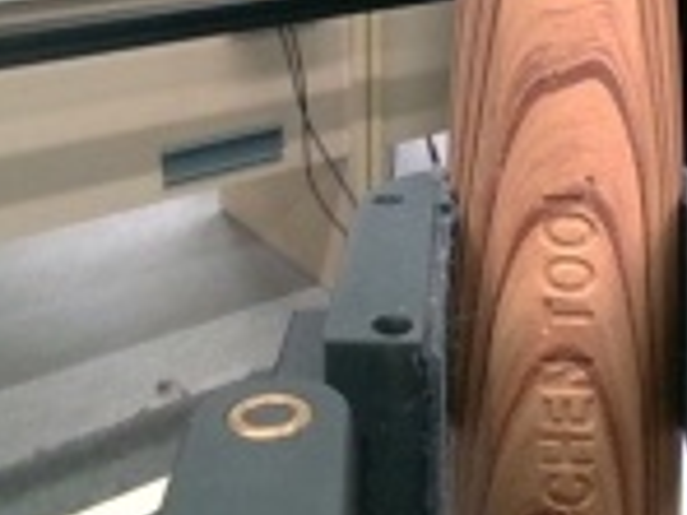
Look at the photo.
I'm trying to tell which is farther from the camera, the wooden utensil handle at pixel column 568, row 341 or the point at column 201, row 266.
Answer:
The point at column 201, row 266 is further.
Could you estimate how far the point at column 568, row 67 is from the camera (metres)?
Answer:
Looks like 0.099 metres.
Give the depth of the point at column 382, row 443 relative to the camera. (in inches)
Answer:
The point at column 382, row 443 sits about 3.3 inches away.
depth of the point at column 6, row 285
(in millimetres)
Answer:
Close to 1983 millimetres.
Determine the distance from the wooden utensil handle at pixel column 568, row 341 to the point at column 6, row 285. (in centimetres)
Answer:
About 198.8 centimetres apart.
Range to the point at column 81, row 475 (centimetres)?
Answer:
Estimated at 150.3 centimetres.
